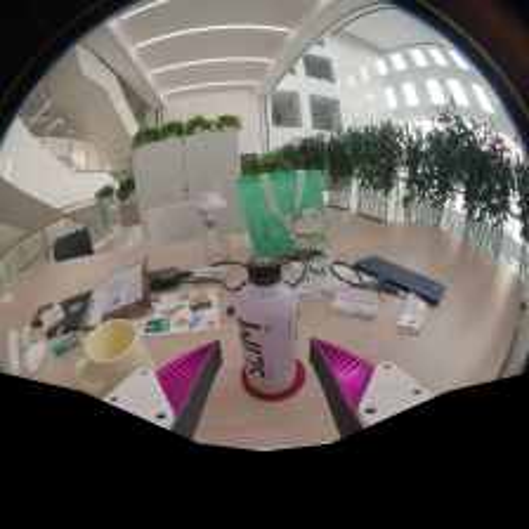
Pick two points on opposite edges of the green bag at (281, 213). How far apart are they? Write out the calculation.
Real span ≈ 24.1 cm
Endpoints: (245, 218), (325, 209)
Apparent span = √((325 − 245)² + (218 − 209)²) = 81 px
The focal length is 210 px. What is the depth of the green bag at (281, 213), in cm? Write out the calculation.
Distance = focal length × real span ÷ apparent span = 210 × 24.1 ÷ 81 = 62.5 cm
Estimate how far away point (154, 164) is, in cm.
236.9
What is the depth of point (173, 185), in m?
2.557
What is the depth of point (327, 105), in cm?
454.4
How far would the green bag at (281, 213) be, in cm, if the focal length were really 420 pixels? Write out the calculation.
Distance = focal length × real span ÷ apparent span = 420 × 24.1 ÷ 81 = 125.0 cm
